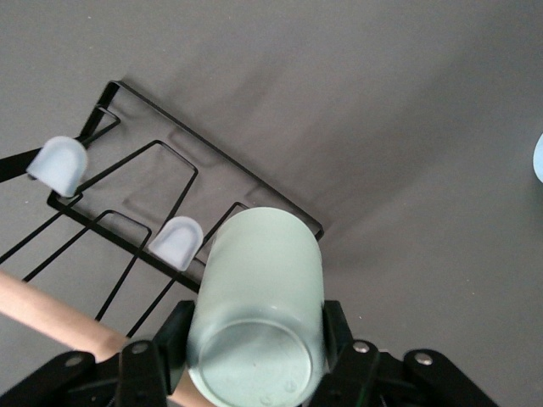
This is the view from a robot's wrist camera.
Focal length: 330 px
> From the camera, how far is point x=29, y=73?
A) 20.5 in
B) 5.4 in
C) 10.5 in
D) 40.0 in
C
> What's the camera's distance to the pale peg at x=176, y=242?
A) 3.7 in
B) 5.9 in
B
> what's the real distance point x=319, y=48 to the pale peg at x=176, y=242
A) 82.9 in
B) 8.1 in
C) 17.6 in
D) 38.2 in
B
> From where the camera is, is point x=394, y=365 the more distant one compared to point x=305, y=97?
A) Yes
B) No
B
> Say whether point x=363, y=258 is located less than 30 in from the camera that shot this.
A) No
B) Yes
B
> closer to camera: point x=319, y=48 or point x=439, y=292?
A) point x=319, y=48
B) point x=439, y=292
A
